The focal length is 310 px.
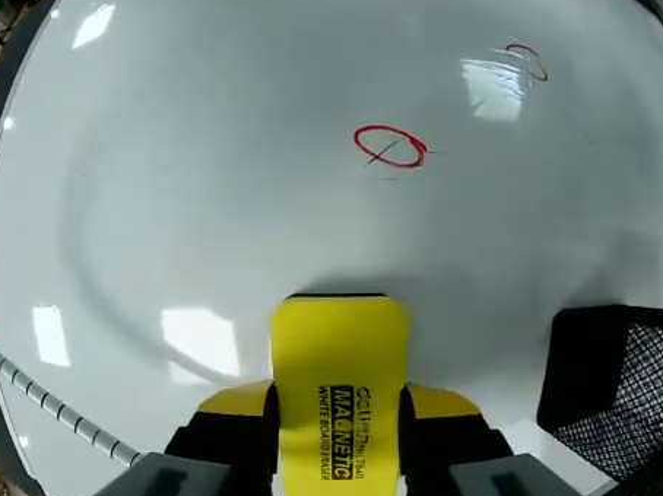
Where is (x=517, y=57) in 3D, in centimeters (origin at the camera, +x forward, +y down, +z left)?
(14.0, -12.1, -11.6)

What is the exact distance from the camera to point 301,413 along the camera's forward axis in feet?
0.317

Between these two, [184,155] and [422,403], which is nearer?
[422,403]

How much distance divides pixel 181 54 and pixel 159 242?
0.113 metres

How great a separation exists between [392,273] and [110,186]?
15.6 cm

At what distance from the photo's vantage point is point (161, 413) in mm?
128

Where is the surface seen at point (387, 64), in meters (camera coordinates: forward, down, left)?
(0.139, -0.096, -0.029)

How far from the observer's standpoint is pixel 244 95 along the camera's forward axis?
13.9 cm

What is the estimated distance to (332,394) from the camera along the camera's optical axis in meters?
0.095

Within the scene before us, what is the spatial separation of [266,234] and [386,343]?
0.071 meters

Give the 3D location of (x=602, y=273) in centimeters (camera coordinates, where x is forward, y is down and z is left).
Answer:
(13.1, 1.4, -16.2)

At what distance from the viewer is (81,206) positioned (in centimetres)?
13.6

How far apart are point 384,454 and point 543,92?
212 millimetres

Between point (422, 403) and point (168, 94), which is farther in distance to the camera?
point (168, 94)

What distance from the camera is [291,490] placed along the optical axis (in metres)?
0.098

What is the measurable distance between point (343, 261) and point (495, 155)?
0.310ft

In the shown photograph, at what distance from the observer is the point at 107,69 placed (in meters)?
0.143

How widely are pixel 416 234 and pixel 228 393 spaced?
0.100 m

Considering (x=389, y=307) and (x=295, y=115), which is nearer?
(x=389, y=307)

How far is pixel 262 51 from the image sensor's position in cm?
14.1

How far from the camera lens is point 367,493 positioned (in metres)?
0.096
